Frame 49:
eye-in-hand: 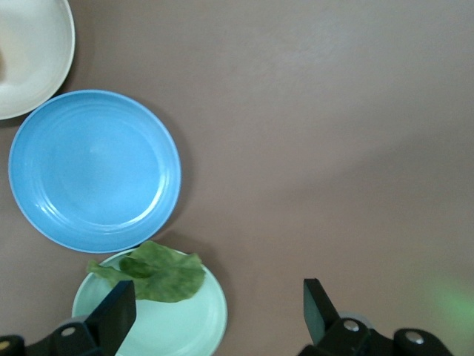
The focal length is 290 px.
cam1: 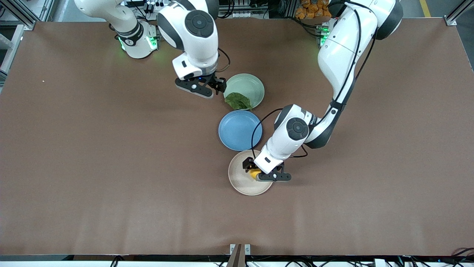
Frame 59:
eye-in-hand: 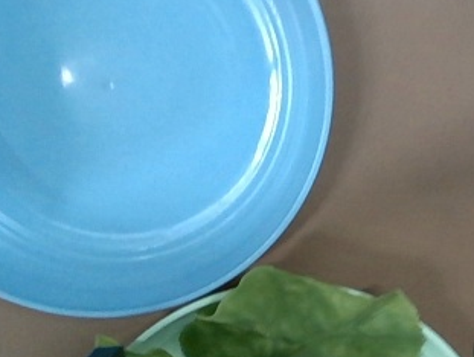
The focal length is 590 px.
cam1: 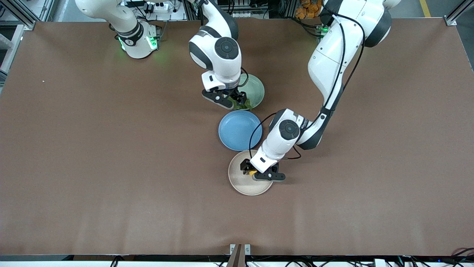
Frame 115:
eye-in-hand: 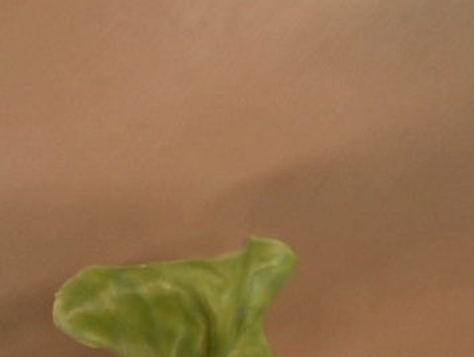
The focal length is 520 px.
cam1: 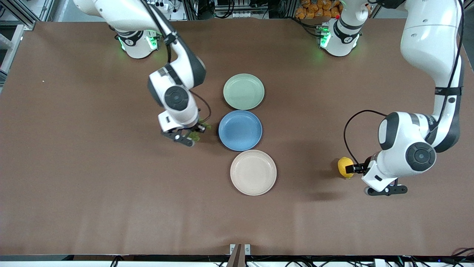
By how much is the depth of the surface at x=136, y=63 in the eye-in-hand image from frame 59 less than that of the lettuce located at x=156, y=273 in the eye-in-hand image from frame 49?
10.2 cm

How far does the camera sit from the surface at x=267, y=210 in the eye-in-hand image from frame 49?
39.9 cm

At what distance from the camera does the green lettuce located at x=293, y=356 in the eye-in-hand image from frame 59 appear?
27.4 cm

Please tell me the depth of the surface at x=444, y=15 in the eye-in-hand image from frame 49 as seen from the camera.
38.5 cm

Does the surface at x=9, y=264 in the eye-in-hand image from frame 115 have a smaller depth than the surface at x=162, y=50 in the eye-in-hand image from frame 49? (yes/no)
yes

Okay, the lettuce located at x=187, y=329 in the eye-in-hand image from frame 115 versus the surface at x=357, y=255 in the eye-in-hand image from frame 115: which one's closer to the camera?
the lettuce located at x=187, y=329 in the eye-in-hand image from frame 115

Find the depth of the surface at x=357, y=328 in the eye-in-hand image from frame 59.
26.3 cm

